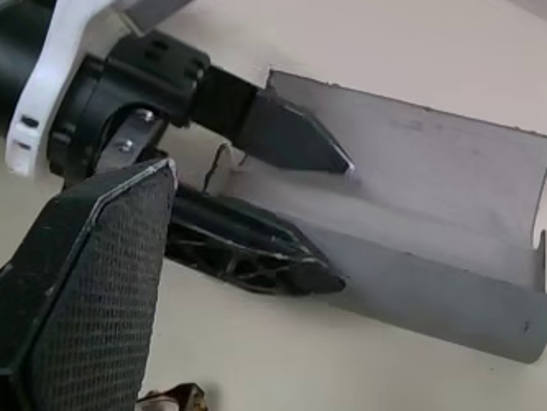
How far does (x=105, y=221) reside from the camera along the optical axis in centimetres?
7.7

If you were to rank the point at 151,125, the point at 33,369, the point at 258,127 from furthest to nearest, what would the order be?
1. the point at 258,127
2. the point at 151,125
3. the point at 33,369

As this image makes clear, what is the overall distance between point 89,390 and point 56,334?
0.011m

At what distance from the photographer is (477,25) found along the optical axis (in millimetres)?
466

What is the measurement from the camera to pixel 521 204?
31.5 centimetres

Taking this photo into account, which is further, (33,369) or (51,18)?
(51,18)

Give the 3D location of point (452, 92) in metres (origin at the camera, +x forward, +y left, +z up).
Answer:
(0.393, -0.111, 0.070)

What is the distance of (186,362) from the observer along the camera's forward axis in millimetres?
246

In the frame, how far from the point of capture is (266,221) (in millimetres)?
237

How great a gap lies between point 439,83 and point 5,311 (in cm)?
37.1

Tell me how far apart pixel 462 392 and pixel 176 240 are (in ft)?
0.392

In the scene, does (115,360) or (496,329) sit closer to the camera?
(115,360)

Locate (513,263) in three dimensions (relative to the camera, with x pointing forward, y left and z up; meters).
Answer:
(0.287, -0.107, -0.026)

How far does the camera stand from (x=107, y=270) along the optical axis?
7.7cm

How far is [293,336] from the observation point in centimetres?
25.7

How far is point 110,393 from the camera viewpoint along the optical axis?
79mm

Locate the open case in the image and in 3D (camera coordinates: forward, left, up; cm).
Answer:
(436, 229), at (29.8, -7.5, -1.1)

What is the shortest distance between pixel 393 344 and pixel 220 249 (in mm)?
81
